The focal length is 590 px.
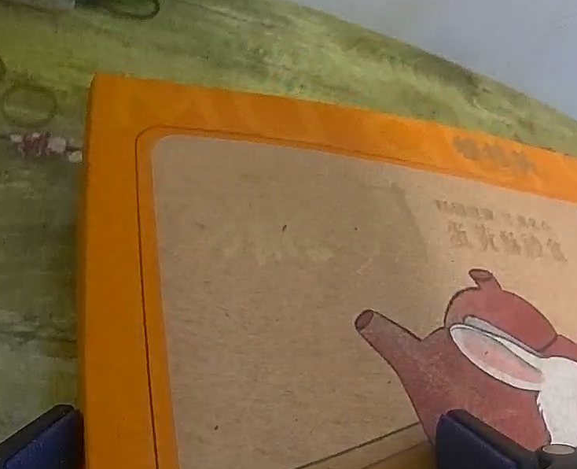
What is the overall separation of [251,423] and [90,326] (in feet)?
0.16

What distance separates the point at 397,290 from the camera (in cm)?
18.4

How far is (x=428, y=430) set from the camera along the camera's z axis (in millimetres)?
156

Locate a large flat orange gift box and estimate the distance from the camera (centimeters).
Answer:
(339,264), 18.3 centimeters

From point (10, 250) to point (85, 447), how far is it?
5.67 inches

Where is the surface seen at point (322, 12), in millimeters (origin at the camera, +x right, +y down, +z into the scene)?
(29, -179, 454)

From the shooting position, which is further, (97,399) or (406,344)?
(406,344)

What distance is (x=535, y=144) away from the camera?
1.640 ft

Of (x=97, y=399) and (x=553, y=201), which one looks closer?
(x=97, y=399)

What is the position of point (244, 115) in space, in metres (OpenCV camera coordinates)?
(-0.016, -0.044, 0.212)

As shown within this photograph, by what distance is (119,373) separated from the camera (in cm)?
13.7

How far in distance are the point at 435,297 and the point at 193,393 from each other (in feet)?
0.29

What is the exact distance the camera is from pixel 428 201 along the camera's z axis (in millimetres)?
217

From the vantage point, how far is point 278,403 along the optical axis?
0.482ft

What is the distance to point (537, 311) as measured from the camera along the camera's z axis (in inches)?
7.92

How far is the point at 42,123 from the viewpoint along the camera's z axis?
28.3cm

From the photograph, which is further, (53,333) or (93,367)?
(53,333)

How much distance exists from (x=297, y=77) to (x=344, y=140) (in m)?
0.19
